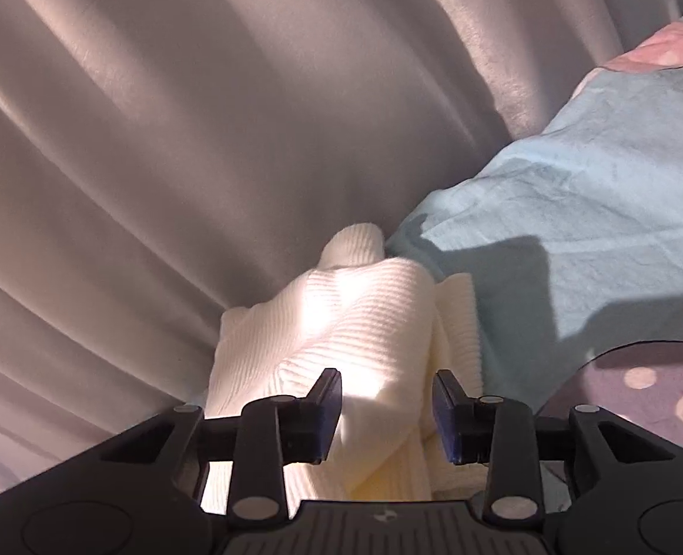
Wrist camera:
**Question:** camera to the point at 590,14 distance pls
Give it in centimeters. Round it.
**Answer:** Somewhere near 27 cm.

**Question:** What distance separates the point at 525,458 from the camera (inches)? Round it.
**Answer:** Maybe 3 in.

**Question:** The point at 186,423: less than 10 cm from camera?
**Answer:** yep

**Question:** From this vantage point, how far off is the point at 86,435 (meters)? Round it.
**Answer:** I'd estimate 0.57 m.

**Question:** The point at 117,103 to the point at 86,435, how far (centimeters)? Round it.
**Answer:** About 51 cm apart.

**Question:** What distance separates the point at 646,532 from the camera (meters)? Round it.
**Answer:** About 0.04 m.

